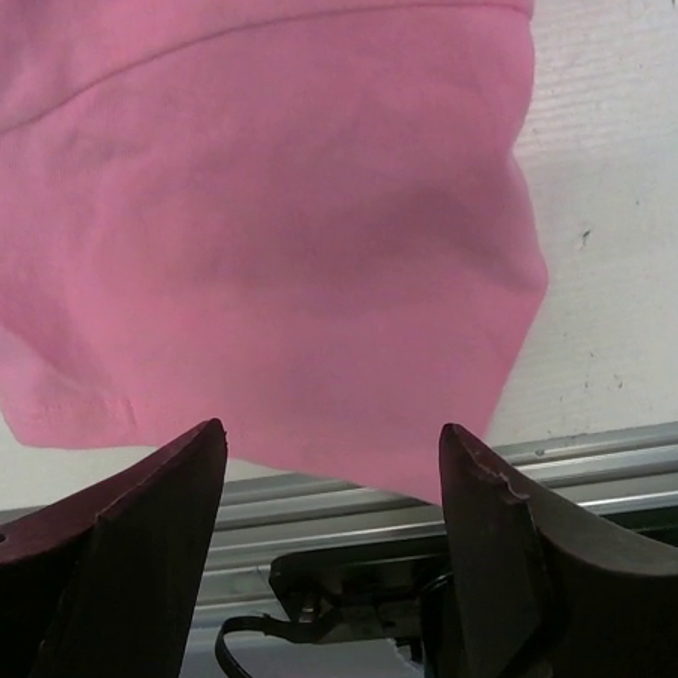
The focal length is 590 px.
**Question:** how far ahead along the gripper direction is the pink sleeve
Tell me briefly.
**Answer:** To be level with the pink sleeve, the gripper must still advance 0.063 meters.

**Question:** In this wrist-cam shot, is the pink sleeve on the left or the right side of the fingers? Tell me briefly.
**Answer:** With respect to the fingers, the pink sleeve is located on the left.

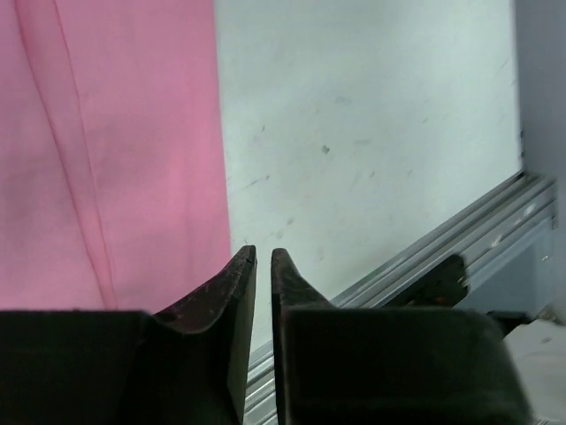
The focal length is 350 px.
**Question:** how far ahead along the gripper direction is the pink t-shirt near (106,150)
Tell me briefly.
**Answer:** To be level with the pink t-shirt near (106,150), the gripper must still advance 0.102 meters.

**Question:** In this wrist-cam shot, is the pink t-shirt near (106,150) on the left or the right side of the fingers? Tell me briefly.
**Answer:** With respect to the fingers, the pink t-shirt near (106,150) is located on the left.

